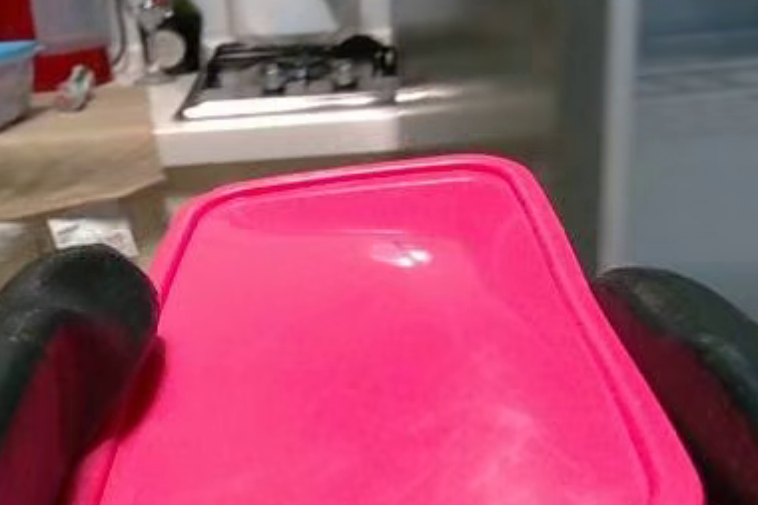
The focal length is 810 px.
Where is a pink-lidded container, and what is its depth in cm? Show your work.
Position in the image: (389, 478)
Opposite edges: (107, 435), (671, 429)
Apparent size = √((671 - 107)² + (435 - 429)²) = 564 px
Actual size ≈ 5.5 cm
Depth = focal length × actual size / apparent size = 810 × 5.5 / 564 = 7.9 cm
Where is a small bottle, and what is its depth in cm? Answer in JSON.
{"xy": [172, 24], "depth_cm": 112.8}
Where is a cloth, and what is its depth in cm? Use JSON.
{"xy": [52, 160], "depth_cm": 77.3}
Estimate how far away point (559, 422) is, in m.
0.08
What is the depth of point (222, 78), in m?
0.96
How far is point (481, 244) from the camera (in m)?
0.11
